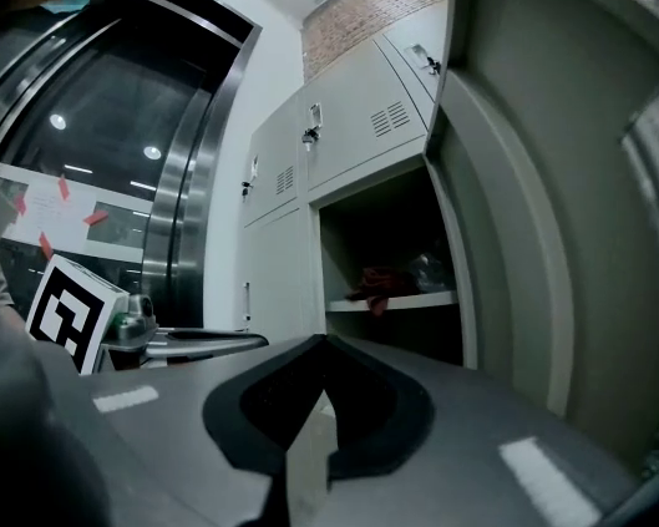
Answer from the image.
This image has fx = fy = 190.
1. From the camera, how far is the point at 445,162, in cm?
21.4cm
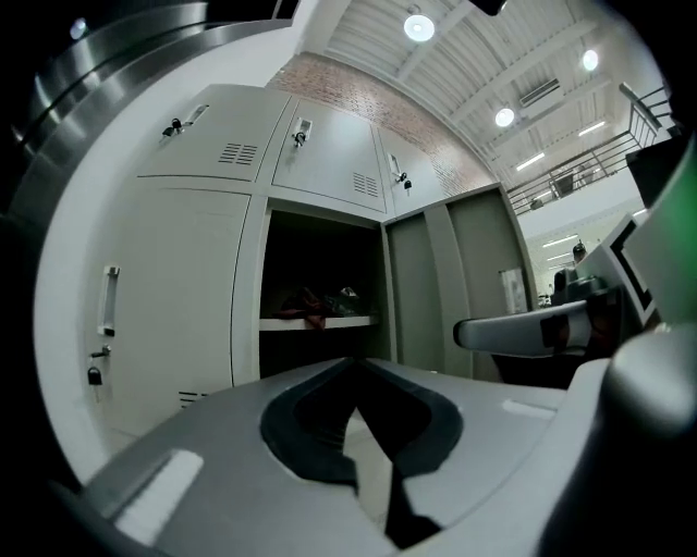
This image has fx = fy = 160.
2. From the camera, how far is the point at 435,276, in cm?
28.0cm
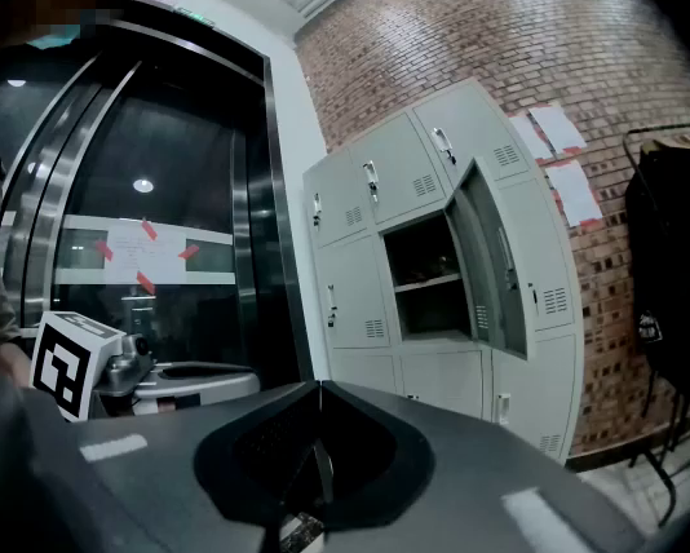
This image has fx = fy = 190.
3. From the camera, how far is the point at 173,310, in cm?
54.4cm
